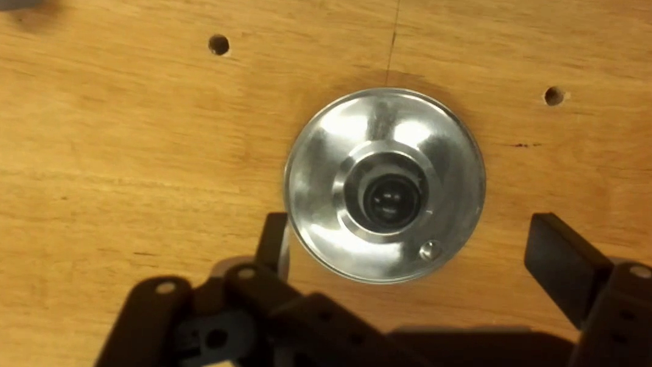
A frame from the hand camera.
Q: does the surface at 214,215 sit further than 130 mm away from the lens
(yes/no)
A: yes
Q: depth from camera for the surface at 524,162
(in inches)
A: 8.5
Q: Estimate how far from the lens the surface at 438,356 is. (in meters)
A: 0.087
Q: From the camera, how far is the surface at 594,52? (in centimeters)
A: 20.5
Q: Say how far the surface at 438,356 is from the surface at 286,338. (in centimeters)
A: 3.0
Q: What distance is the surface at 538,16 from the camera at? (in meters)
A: 0.202
